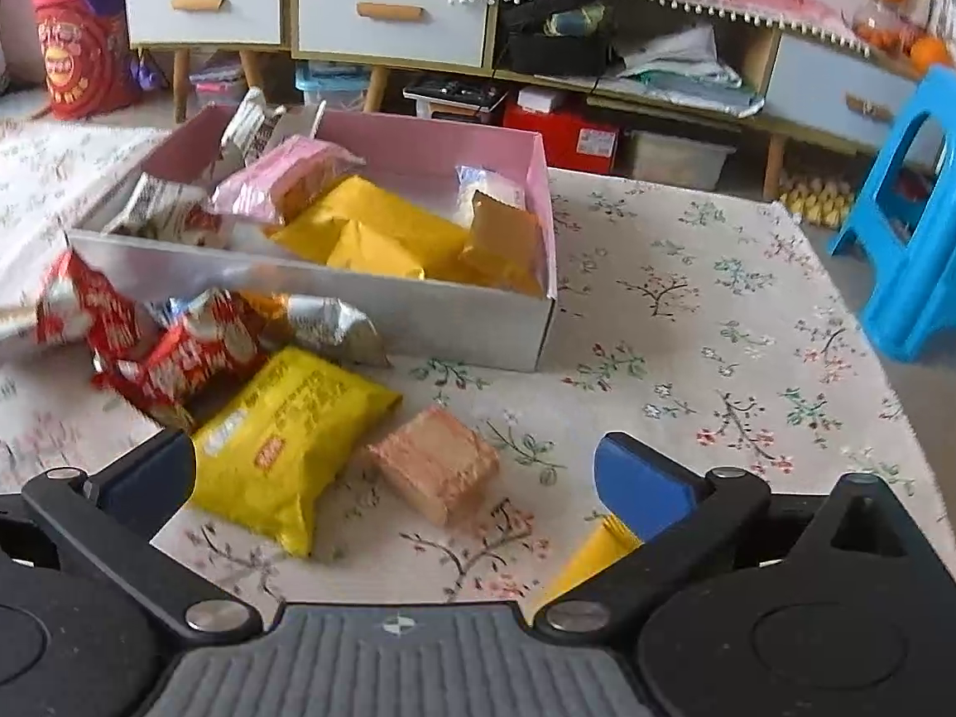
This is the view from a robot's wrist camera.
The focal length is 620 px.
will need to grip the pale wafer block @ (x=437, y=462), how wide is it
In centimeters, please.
About 4.5 cm.
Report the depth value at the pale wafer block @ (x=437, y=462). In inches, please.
Depth: 8.9 in.
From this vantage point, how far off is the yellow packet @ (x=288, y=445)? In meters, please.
It's 0.224 m away.
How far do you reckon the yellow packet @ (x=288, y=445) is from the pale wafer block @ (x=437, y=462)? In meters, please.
My estimate is 0.056 m.
